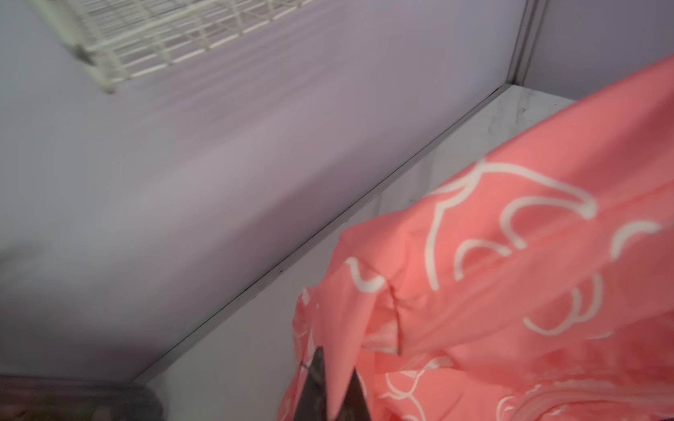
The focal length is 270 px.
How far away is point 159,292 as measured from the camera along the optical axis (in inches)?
12.60

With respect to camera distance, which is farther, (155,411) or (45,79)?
(155,411)

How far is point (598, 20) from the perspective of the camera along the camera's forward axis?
0.501m

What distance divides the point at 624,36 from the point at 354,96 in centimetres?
54.3

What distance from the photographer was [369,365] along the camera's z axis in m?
0.125

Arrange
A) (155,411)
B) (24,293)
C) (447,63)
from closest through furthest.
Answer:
(24,293)
(155,411)
(447,63)

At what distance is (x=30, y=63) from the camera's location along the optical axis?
0.179 meters

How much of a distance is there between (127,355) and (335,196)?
1.088ft

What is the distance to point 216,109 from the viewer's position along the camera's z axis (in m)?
0.266

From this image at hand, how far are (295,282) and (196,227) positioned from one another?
0.496 ft

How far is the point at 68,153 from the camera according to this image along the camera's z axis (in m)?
0.213

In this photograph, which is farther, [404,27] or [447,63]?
[447,63]

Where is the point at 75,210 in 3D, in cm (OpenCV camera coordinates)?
(-22.5, 0.0, 23.3)

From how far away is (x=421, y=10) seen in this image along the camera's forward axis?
368 mm

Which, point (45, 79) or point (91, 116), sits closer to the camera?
point (45, 79)

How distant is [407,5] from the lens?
0.351m

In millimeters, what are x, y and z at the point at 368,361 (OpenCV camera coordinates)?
(15, 65, 125)

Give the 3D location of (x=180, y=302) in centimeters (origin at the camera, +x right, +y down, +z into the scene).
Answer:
(-19.9, 10.9, 34.5)

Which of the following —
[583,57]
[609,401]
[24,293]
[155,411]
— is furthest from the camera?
[583,57]

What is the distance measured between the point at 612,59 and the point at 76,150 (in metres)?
0.836

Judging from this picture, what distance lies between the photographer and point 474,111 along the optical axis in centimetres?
58.3

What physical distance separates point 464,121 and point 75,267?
639mm

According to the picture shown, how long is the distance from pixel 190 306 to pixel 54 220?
0.580ft
